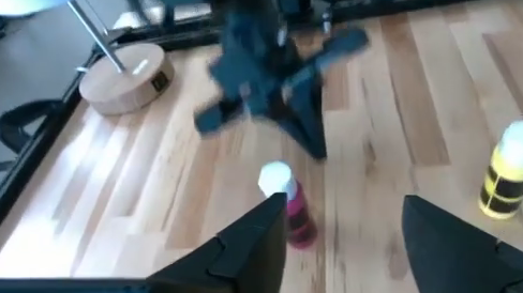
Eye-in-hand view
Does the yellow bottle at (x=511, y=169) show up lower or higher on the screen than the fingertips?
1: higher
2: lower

1: higher

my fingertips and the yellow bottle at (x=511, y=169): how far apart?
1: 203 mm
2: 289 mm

1: 203 mm

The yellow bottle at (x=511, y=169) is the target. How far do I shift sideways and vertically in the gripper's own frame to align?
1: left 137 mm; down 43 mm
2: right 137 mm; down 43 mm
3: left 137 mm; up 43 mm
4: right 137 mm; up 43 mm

2: right 137 mm; down 43 mm

